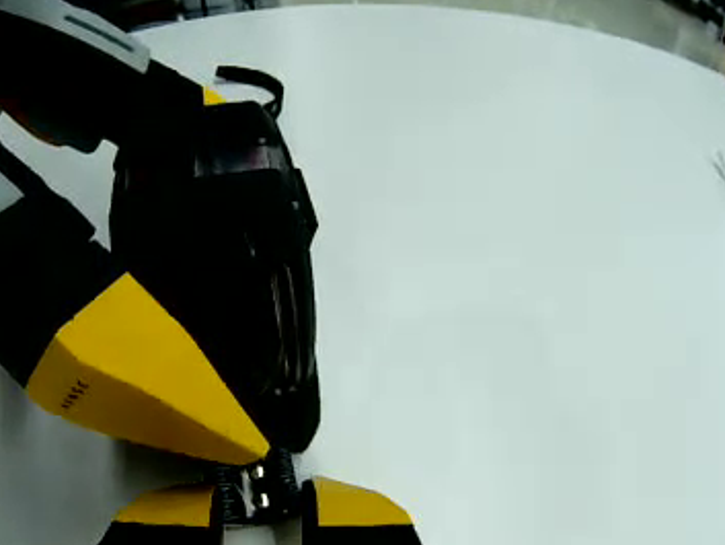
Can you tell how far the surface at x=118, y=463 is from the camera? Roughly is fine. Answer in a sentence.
The distance from the camera to the surface at x=118, y=463 is 0.12 meters.
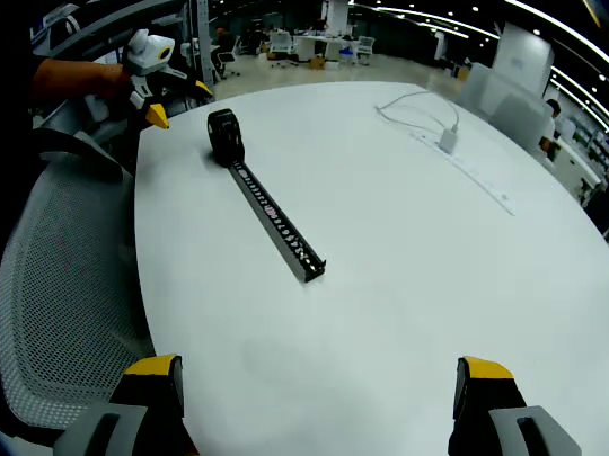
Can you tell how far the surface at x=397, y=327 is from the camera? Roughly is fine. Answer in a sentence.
The distance from the camera to the surface at x=397, y=327 is 0.20 meters.
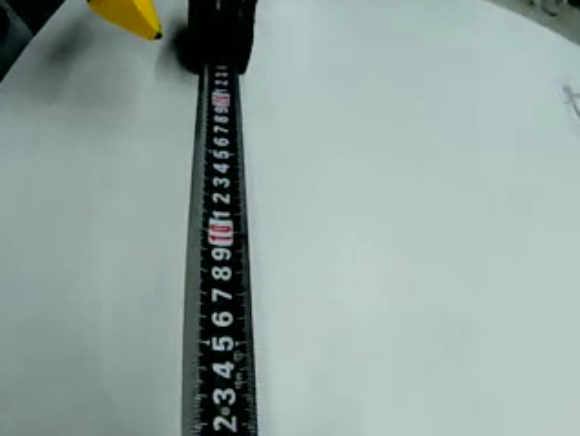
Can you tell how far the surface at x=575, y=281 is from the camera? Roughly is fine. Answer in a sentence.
The distance from the camera to the surface at x=575, y=281 is 0.19 meters.
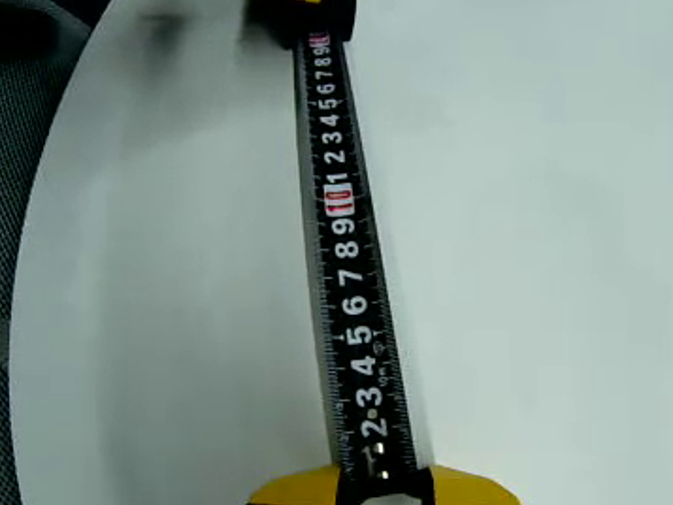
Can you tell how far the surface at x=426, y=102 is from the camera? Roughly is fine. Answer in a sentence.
The distance from the camera to the surface at x=426, y=102 is 0.16 meters.
